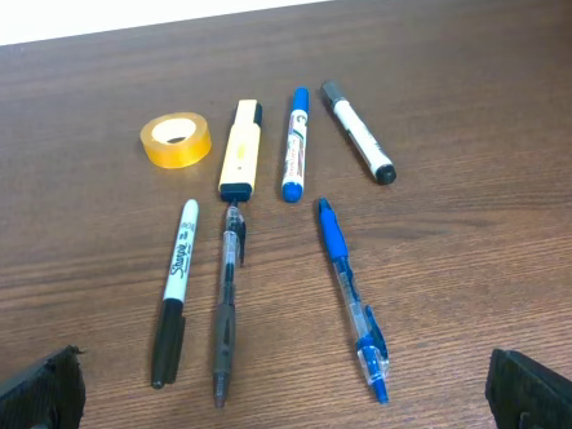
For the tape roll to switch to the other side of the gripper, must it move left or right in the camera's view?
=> Right
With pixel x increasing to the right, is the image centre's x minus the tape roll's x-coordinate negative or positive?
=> Positive
